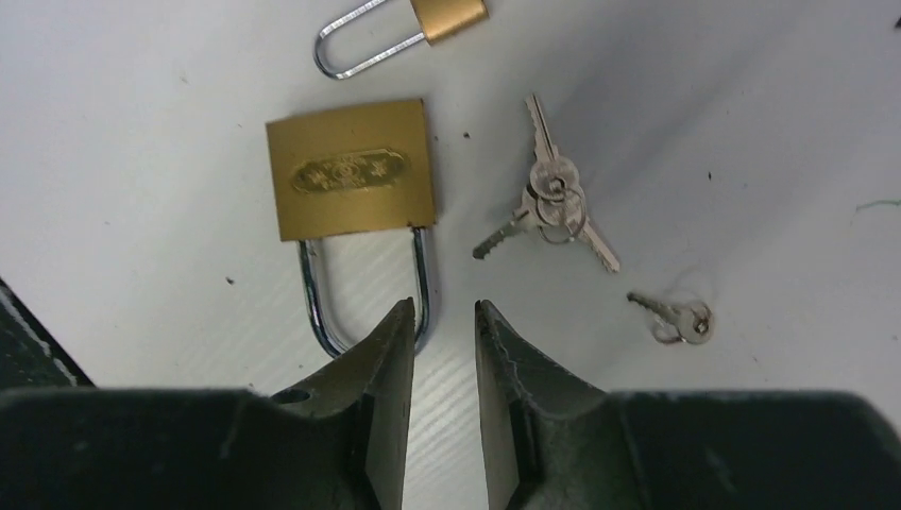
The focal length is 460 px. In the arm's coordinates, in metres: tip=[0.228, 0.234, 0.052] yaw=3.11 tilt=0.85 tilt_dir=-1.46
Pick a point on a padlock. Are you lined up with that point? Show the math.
Padlock: pixel (349, 153)
Spot straight below the gripper: (460, 291)
Error right in the picture ≈ -0.043 m
Error up in the picture ≈ 0.056 m
Picture right, in the arm's axes = (cos(yaw), sin(yaw)) = (cos(3.11), sin(3.11)) = (-1.000, 0.032)
Picture up, in the arm's axes = (-sin(yaw), cos(yaw)) = (-0.032, -1.000)
Move = error right · picture right + error up · picture up = -0.043 · (-1.000, 0.032) + 0.056 · (-0.032, -1.000) = (0.041, -0.057) m
Goal = tip + move = (0.228, 0.234) + (0.041, -0.057) = (0.269, 0.177) m
Length of the move = √(0.041² + (-0.057)²) = 0.070 m
Lined up (within 0.02 m)? 0.070 ≥ 0.02, so no
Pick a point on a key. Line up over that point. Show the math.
Key: pixel (686, 316)
Spot straight below the gripper: (460, 291)
Error right in the picture ≈ 0.090 m
Error up in the picture ≈ -0.008 m
Picture right, in the arm's axes = (cos(yaw), sin(yaw)) = (cos(3.11), sin(3.11)) = (-1.000, 0.032)
Picture up, in the arm's axes = (-sin(yaw), cos(yaw)) = (-0.032, -1.000)
Move = error right · picture right + error up · picture up = 0.090 · (-1.000, 0.032) + (-0.008) · (-0.032, -1.000) = (-0.090, 0.011) m
Goal = tip + move = (0.228, 0.234) + (-0.090, 0.011) = (0.138, 0.245) m
Length of the move = √((-0.090)² + 0.011²) = 0.091 m
Lined up before moving (within 0.02 m)? 0.091 ≥ 0.02, so no
